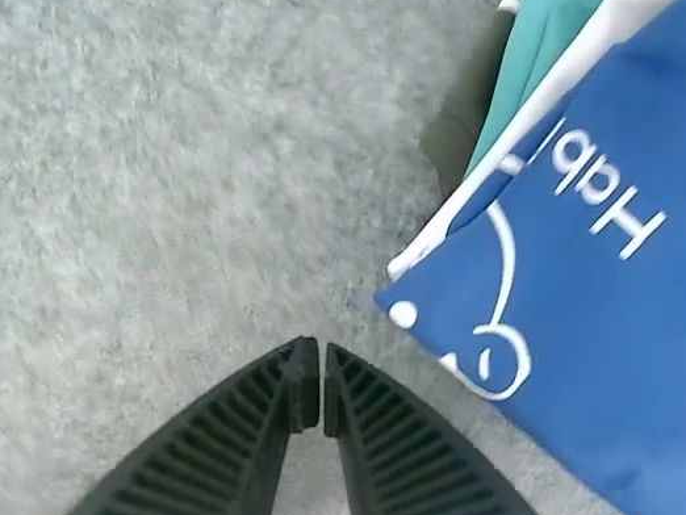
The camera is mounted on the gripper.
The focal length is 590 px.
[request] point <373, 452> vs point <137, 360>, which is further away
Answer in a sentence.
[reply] Between point <373, 452> and point <137, 360>, the object deeper in the scene is point <137, 360>.
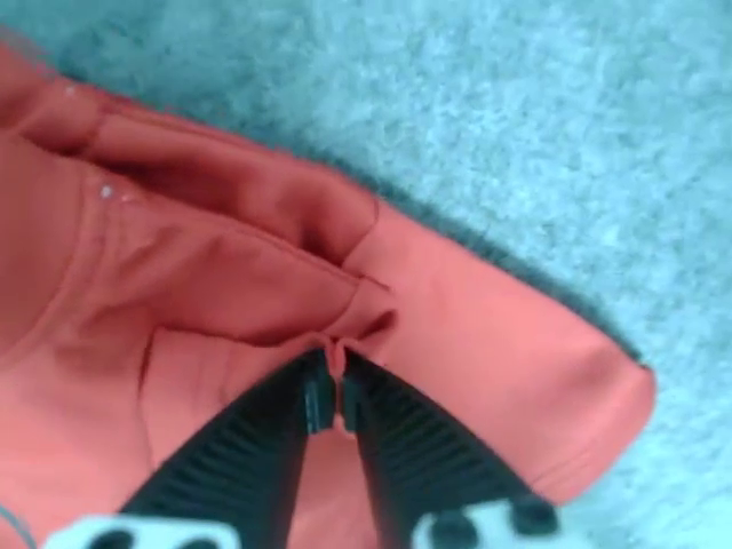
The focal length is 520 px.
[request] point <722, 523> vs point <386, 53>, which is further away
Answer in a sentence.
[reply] Between point <722, 523> and point <386, 53>, the object deeper in the scene is point <722, 523>.
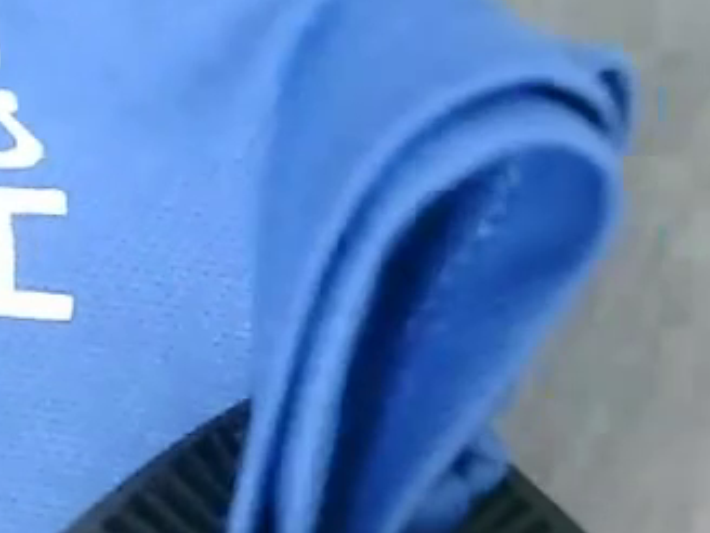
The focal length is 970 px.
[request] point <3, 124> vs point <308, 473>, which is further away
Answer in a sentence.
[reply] Between point <3, 124> and point <308, 473>, the object deeper in the scene is point <3, 124>.
